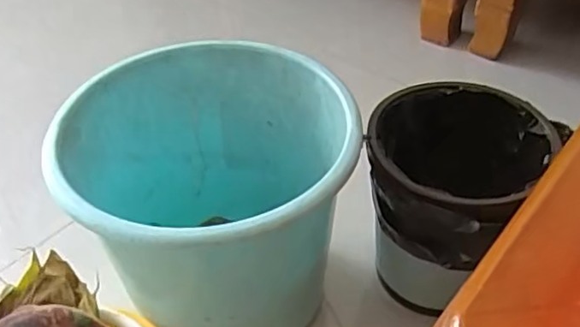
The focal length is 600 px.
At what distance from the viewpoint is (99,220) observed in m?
0.582

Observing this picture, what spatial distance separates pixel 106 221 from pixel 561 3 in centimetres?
116.4

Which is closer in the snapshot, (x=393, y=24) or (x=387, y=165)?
(x=387, y=165)

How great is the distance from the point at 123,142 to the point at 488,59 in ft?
2.647

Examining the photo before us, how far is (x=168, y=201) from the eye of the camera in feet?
2.992

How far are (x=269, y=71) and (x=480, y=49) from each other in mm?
650

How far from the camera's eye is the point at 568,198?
15.11 inches

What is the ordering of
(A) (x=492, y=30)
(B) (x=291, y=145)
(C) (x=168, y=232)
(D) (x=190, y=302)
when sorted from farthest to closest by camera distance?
1. (A) (x=492, y=30)
2. (B) (x=291, y=145)
3. (D) (x=190, y=302)
4. (C) (x=168, y=232)

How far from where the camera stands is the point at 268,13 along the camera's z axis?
1.638 metres

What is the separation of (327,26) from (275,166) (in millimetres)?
712

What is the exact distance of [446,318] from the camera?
1.140ft

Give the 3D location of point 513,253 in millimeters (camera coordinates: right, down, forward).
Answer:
(138, 56, 363)

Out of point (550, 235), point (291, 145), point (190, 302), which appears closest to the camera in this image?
point (550, 235)

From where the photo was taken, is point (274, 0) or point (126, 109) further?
point (274, 0)

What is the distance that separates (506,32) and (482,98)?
51.2 centimetres

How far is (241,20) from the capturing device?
1657 millimetres

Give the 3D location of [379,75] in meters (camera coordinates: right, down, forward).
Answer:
(0.197, -0.193, 1.321)

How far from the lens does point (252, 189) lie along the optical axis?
924mm

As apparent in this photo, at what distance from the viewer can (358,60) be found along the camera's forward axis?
4.477 feet

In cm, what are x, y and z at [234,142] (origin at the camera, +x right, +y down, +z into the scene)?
(-7.9, -3.0, 87.9)

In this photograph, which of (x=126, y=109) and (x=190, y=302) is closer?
(x=190, y=302)

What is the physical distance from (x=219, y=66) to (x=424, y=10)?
2.120 ft

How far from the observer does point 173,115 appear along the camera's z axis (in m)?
0.837
